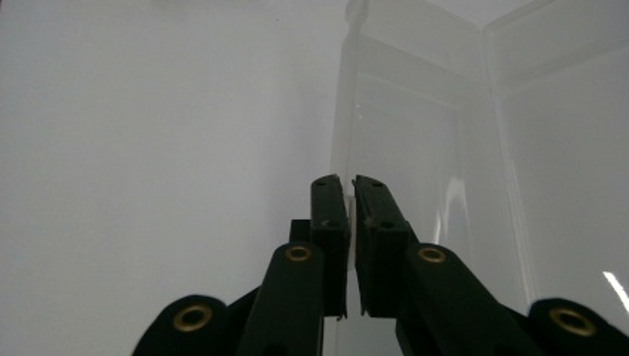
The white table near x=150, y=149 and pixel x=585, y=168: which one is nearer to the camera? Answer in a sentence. Weighing the white table near x=150, y=149 against pixel x=585, y=168 for camera distance, the nearer is pixel x=585, y=168.
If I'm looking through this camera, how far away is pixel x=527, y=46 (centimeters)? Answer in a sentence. Measured from the camera, pixel x=527, y=46 is 12.9 centimeters away.
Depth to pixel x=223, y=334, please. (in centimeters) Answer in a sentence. The distance from the camera to pixel x=223, y=334 is 6.2 centimeters.
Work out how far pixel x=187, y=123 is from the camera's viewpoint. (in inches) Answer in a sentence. In this image, the depth of pixel x=187, y=123 is roughly 6.7 inches.
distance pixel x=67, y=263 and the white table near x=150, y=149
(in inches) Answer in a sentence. Going straight from pixel x=67, y=263 to the white table near x=150, y=149 covers 2.4 inches.
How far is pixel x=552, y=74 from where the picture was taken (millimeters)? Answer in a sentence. From where the picture was taken, pixel x=552, y=74 is about 117 millimeters away.
